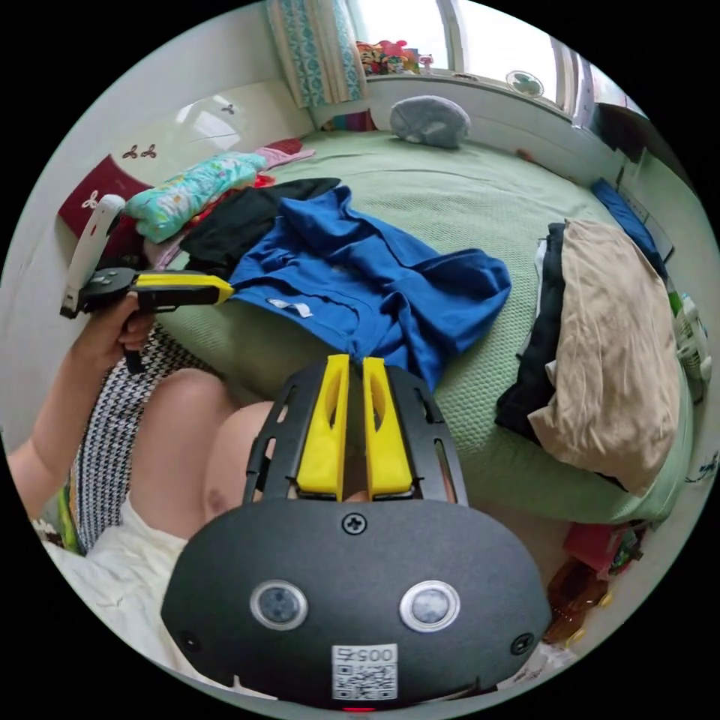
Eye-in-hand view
Query: i need the depth for the spot at (447, 368)
Measure in millimetres. A rough figure will do.
Result: 235 mm.
Query: Depth to the spot at (515, 324), please. Measure in millimetres. A rough figure will do.
Result: 238 mm.
Query: The spot at (516, 239): less than 190 mm from camera? Answer yes or no.
Result: No.
Query: Using depth, how far is the spot at (516, 239) from the spot at (447, 368)? Measure in millimetres. A rough figure will do.
Result: 321 mm.
Query: Which object, the spot at (451, 423) or the spot at (456, 246), has more distance to the camera?
Result: The spot at (456, 246).
Query: Find the real distance, not the image one, between the spot at (289, 424) and the spot at (478, 193). Measure in millimetres. A rough figure will do.
Result: 640 mm.
Query: Distance from camera: which is greater, the spot at (289, 424) or the spot at (478, 193)?
Result: The spot at (478, 193).
